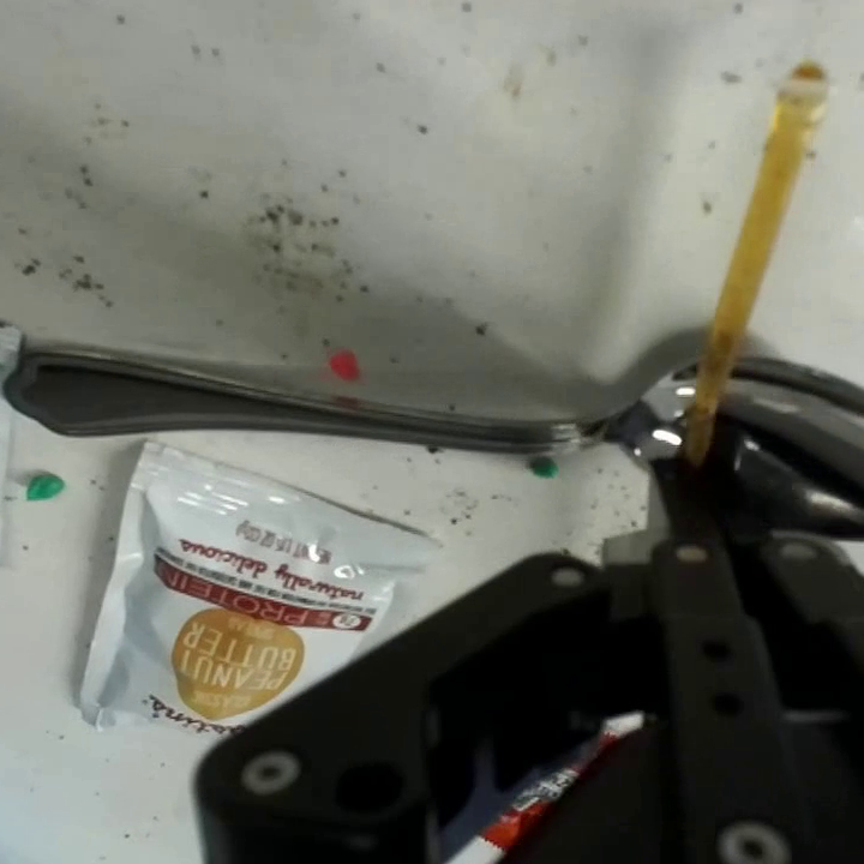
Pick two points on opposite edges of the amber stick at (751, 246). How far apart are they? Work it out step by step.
True span: about 7.0 cm
Edges: (682, 452), (814, 62)
Apparent span = sqrt((814 - 682)^2 + (452 - 62)^2) = 412 px
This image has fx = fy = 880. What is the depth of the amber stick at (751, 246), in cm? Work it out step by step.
Distance = focal length * true span / apparent span = 880 * 7.0 / 412 = 15.0 cm
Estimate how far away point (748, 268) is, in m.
0.158
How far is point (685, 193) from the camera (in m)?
0.155
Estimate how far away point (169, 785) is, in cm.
27.8
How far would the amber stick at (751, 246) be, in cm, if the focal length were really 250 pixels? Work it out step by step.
Distance = focal length * true span / apparent span = 250 * 7.0 / 412 = 4.2 cm
